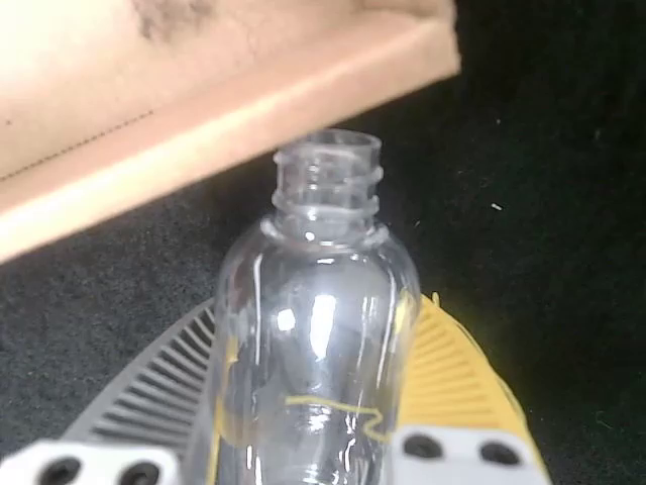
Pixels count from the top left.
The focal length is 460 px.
**Question:** distance from camera to the surface at [438, 103]? Use cm.
**Answer:** 11.4 cm.

**Question:** I want to know how far the surface at [206, 350] is from the camera. Use cm.
**Answer:** 13.1 cm.

**Question:** Depth estimate for the surface at [421, 94], please. Use cm.
**Answer:** 11.4 cm.

**Question:** How far do you reckon the surface at [383, 171] is from the surface at [637, 74]? Use cm.
**Answer:** 6.5 cm.

**Question:** Give the depth of the surface at [452, 94] relative to the camera. Use cm.
**Answer:** 11.4 cm.

